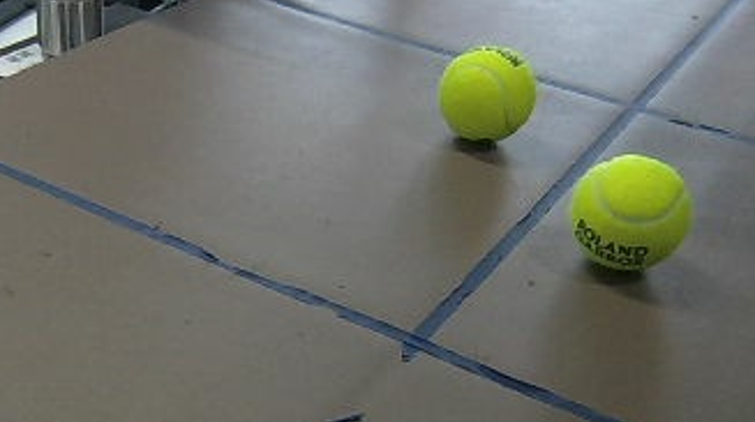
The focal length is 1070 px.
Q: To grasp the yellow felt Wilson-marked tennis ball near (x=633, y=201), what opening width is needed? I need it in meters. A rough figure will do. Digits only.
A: 0.07
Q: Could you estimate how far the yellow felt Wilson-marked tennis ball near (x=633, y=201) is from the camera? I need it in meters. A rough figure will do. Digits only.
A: 0.61
